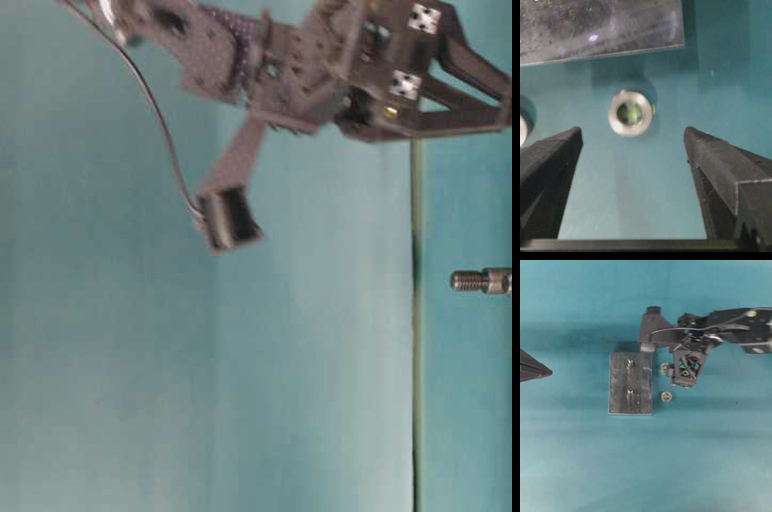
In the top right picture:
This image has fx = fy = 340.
### Which of the plate at [575, 26] or pixel [651, 211] is the shorter distance from the camera?
The plate at [575, 26].

### How much is the distance from pixel [712, 227] to the plate at [575, 26], in inches?
4.4 inches.

### From where this photo was taken, how far away is the washer at [631, 113], in inches?
8.0 inches.

### Now determine: pixel [640, 202] or pixel [712, 227], which is farther from the camera?
Pixel [640, 202].

### Work out how far pixel [700, 164] is from the camera's viewpoint. Use inches.
5.1 inches.

### Please tell me the depth of pixel [657, 235] as seen from the camera. Use inches.
8.9 inches.

### what is distance of pixel [745, 32] to the camera
Use inches.
7.5 inches.

